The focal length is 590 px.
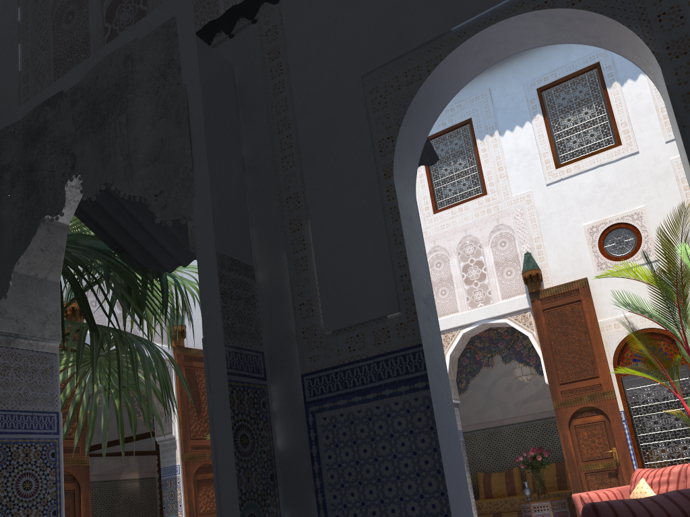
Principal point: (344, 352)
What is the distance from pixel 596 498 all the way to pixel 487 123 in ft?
13.9

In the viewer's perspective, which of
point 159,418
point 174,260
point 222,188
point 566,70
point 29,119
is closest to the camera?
point 222,188

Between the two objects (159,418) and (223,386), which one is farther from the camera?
(159,418)

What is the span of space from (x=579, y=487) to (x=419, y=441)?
15.1 ft

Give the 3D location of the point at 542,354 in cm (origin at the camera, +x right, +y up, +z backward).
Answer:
(198, -3, -593)

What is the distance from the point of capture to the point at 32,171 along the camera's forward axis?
2.24m

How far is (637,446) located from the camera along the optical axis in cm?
549

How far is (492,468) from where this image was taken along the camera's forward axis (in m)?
8.40

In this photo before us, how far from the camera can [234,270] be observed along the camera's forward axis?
189cm

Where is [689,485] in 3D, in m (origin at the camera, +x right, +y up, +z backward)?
(2.41, -0.94, -4.12)

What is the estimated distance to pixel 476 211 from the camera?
6557 millimetres

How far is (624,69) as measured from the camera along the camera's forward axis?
5.94 m

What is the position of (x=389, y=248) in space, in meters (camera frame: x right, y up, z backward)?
(0.13, 0.30, -1.73)

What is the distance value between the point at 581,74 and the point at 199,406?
17.5 feet

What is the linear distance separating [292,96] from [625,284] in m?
4.68

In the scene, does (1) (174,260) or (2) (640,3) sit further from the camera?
(1) (174,260)

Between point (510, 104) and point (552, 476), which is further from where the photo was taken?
point (552, 476)

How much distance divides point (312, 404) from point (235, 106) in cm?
113

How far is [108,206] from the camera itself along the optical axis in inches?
116

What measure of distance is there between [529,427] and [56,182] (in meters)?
7.26

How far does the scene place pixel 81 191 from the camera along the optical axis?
6.78 ft

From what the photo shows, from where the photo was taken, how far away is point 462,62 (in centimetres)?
159

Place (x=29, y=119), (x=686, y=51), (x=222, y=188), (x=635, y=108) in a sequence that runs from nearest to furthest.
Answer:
(x=686, y=51) → (x=222, y=188) → (x=29, y=119) → (x=635, y=108)
